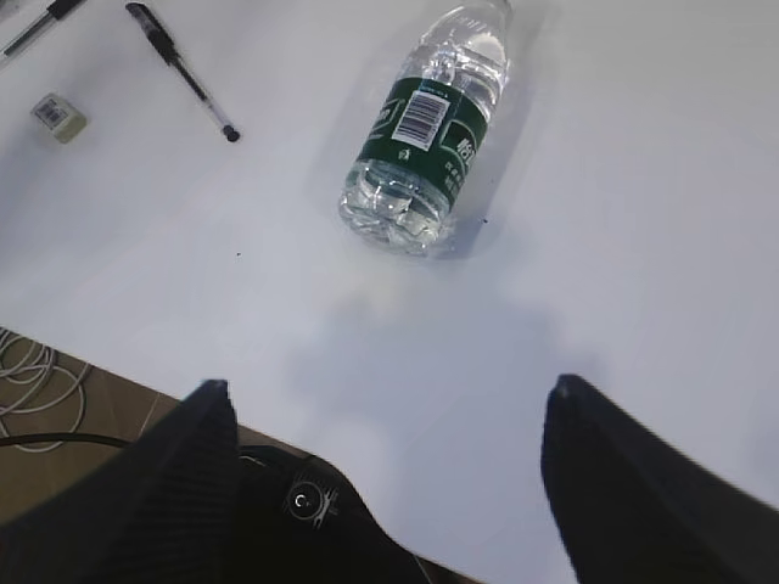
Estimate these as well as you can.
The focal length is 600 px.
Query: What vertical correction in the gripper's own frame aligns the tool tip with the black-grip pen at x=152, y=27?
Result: Up 0.052 m.
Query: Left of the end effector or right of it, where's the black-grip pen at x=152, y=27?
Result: Left.
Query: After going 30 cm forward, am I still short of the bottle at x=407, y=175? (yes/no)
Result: No.
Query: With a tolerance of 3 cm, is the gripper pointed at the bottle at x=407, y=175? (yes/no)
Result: Yes.
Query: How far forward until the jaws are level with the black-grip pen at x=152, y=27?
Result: About 0.376 m.
